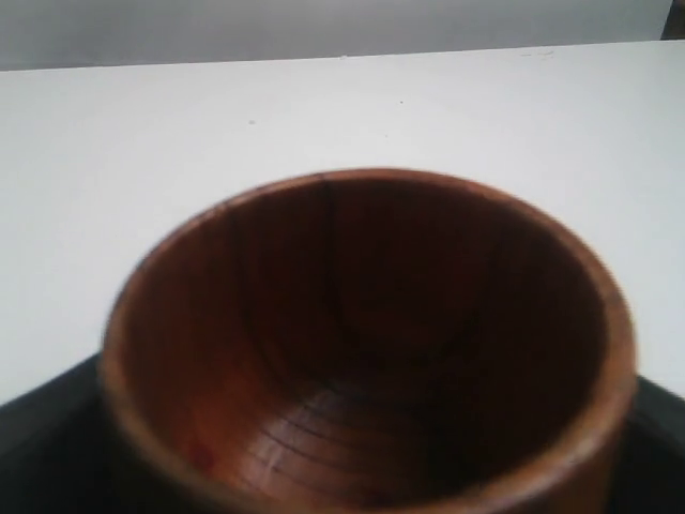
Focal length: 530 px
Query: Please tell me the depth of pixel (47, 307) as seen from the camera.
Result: 18.3 centimetres
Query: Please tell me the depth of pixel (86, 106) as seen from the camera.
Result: 32.2 centimetres
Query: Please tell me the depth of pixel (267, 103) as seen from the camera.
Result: 32.1 centimetres
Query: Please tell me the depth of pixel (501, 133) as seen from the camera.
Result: 28.2 centimetres
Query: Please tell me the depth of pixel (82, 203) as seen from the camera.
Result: 23.5 centimetres
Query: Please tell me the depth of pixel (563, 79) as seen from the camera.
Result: 34.1 centimetres
